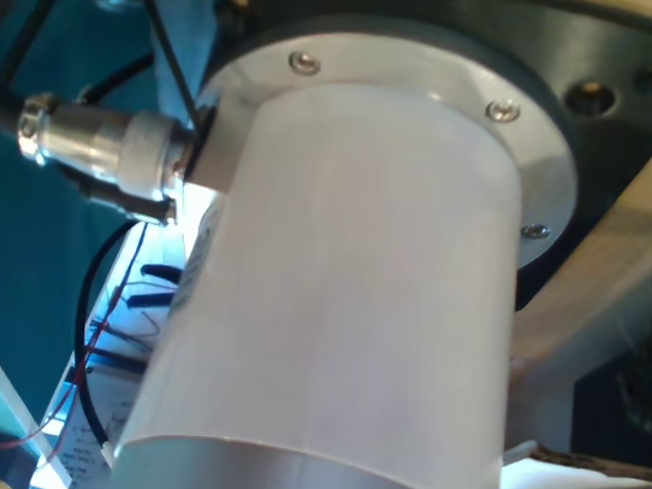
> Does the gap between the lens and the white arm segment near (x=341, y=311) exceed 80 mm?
yes
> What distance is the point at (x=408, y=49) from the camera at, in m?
0.188 m
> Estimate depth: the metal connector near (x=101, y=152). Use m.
0.207 m
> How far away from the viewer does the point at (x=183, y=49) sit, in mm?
218 mm
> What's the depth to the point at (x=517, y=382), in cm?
36.1 cm
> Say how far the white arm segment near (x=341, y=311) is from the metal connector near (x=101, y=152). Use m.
0.093 m
